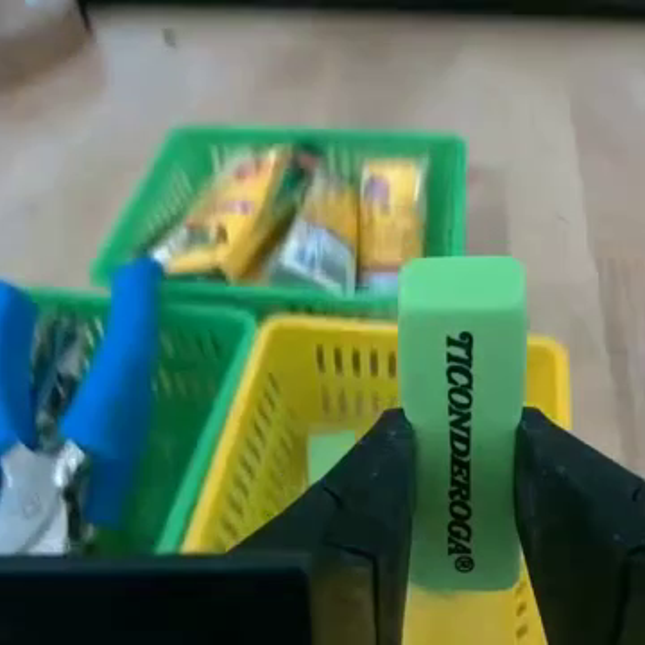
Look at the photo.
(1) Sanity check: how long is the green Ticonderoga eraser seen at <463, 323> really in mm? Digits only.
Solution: 58
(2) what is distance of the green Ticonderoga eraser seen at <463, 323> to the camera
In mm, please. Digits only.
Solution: 91
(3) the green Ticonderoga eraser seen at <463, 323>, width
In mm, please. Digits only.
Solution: 17
